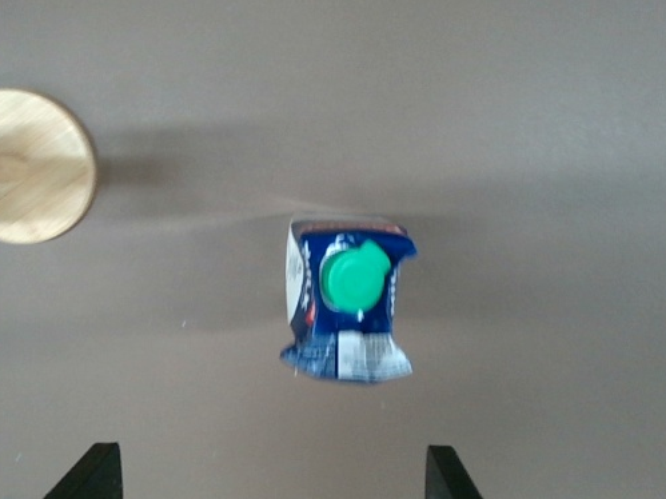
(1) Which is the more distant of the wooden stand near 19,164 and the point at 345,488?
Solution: the point at 345,488
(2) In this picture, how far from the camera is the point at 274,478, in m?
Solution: approx. 0.475 m
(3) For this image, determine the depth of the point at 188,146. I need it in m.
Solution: approx. 0.430 m
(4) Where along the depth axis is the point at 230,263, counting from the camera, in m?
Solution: approx. 0.445 m
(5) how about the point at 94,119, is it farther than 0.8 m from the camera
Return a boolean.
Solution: false
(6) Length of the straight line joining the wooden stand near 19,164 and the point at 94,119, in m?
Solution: approx. 0.069 m
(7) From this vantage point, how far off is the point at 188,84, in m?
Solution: approx. 0.423 m
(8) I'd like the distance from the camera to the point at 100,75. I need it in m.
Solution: approx. 0.417 m
